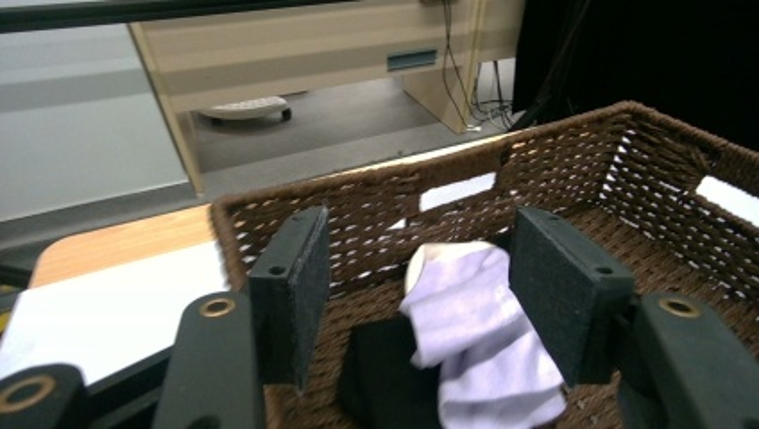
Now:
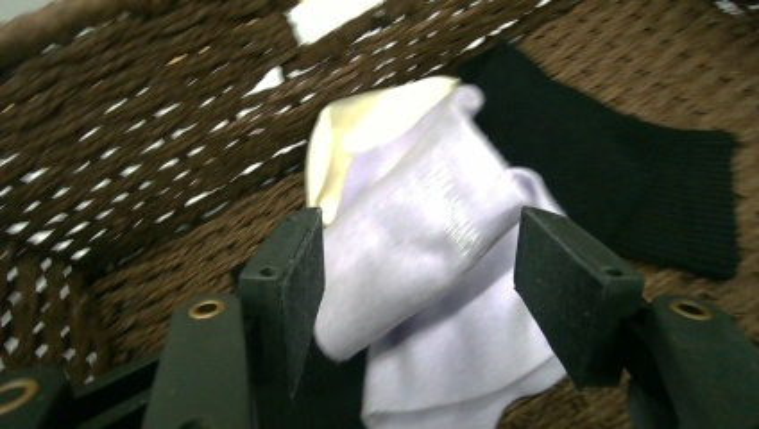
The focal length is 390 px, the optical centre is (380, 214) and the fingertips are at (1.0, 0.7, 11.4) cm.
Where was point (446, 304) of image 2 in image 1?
[489, 351]
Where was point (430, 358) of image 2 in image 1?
[480, 377]
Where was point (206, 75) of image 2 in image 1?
[374, 215]
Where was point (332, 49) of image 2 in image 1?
[432, 215]
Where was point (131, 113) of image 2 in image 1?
[336, 224]
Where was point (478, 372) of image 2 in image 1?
[508, 384]
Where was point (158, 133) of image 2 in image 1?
[342, 238]
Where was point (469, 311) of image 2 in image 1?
[502, 354]
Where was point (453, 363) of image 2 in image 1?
[493, 380]
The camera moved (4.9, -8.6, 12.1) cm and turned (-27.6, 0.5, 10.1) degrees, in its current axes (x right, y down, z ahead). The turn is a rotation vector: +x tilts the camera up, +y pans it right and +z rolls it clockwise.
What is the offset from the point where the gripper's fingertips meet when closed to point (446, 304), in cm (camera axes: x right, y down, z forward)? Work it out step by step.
Match in image 1: (489, 351)
Lens distortion: small
Without the rotation = (489, 351) rotated by (27.6, -0.5, -10.1) degrees = (487, 138)
Parallax in y = 138 − 304 = -166 px
Pixels from centre = 138 − 214 = -76 px
Depth = (focal length × move down − pixels from centre × move ahead) / parallax = (390 × (-8.6) − (-76) × 12.1) / (-166) = (-3354 − (-919.6)) / (-166) = -2434.4 / (-166) = 14.7 cm
Right of the camera = (x − centre x) × depth / focal length = (446 − 380) × 14.7 / 390 = 2.5 cm
Down from the camera = (y − centre y) × depth / focal length = (304 − 214) × 14.7 / 390 = 3.4 cm
Offset = (right, down, depth) − fingertips = (2.5, 3.4, 14.7) − (1.0, 0.7, 11.4) = (1.5, 2.7, 3.3) cm
Between the fingers? no
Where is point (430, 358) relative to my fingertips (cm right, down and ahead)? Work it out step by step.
Match in image 1: (480, 377)
Lens distortion: small
Without the rotation = (480, 377) rotated by (27.6, -0.5, -10.1) degrees = (479, 163)
Parallax in y = 163 − 358 = -195 px
Pixels from centre = 163 − 214 = -51 px
Depth = (focal length × move down − pixels from centre × move ahead) / parallax = (390 × (-8.6) − (-51) × 12.1) / (-195) = (-3354 − (-617.1)) / (-195) = -2736.9 / (-195) = 14.0 cm
Right of the camera = (x − centre x) × depth / focal length = (430 − 380) × 14.0 / 390 = 1.8 cm
Down from the camera = (y − centre y) × depth / focal length = (358 − 214) × 14.0 / 390 = 5.2 cm
Offset = (right, down, depth) − fingertips = (1.8, 5.2, 14.0) − (1.0, 0.7, 11.4) = (0.8, 4.5, 2.6) cm
Between the fingers? no
